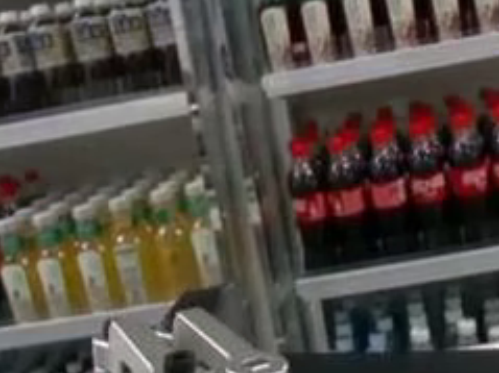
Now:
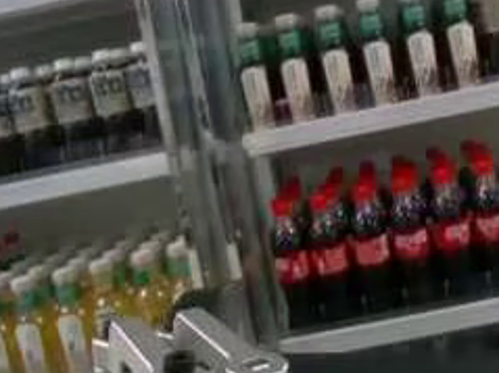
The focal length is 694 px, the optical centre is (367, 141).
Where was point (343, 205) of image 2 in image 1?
[360, 148]
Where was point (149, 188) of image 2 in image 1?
[168, 127]
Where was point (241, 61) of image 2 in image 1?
[261, 1]
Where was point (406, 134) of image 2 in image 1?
[425, 78]
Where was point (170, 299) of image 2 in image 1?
[188, 237]
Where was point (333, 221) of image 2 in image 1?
[350, 164]
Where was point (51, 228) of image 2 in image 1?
[70, 165]
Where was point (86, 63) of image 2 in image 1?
[106, 1]
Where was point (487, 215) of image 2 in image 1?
out of view
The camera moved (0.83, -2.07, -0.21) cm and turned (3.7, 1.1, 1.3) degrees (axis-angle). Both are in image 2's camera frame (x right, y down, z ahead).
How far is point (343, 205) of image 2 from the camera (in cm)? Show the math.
Same point in image 1: (360, 148)
Lens distortion: small
Without the rotation = (360, 148) rotated by (-3.7, -1.1, -1.3) degrees = (347, 193)
Parallax in y = 193 − 205 = -12 px
Pixels from centre = 193 − 141 = 52 px
Depth = (focal length × move down − pixels from centre × move ahead) ÷ parallax = (694 × (-2.07) − 52 × (-0.21)) ÷ (-12) = (-1436.58 − (-10.92)) ÷ (-12) = -1425.66 ÷ (-12) = 118.8 cm
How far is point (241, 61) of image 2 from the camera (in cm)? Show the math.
Same point in image 1: (261, 1)
Lens distortion: small
Without the rotation = (261, 1) rotated by (-3.7, -1.1, -1.3) degrees = (246, 49)
Parallax in y = 49 − 61 = -12 px
Pixels from centre = 49 − 141 = -92 px
Depth = (focal length × move down − pixels from centre × move ahead) ÷ parallax = (694 × (-2.07) − (-92) × (-0.21)) ÷ (-12) = (-1436.58 − 19.32) ÷ (-12) = -1455.9 ÷ (-12) = 121.3 cm
